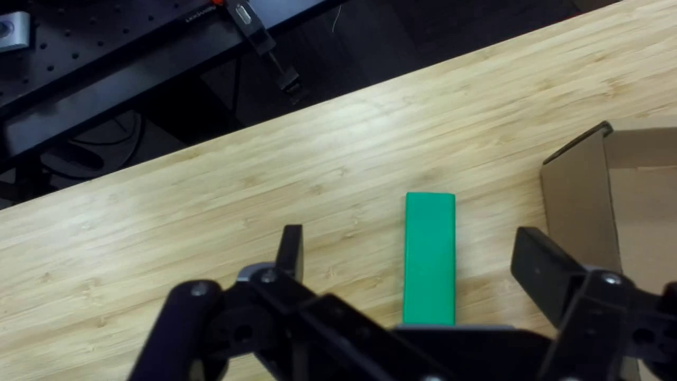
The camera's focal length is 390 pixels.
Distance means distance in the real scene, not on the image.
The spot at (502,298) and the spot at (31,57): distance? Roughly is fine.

about 0.44 m

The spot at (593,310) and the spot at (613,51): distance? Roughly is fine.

about 0.24 m

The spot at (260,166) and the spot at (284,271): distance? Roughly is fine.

about 0.16 m

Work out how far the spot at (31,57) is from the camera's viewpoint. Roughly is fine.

about 0.36 m

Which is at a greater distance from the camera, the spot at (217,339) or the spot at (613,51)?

the spot at (613,51)

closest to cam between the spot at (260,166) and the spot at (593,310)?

the spot at (593,310)

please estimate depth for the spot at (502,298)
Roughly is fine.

about 0.24 m

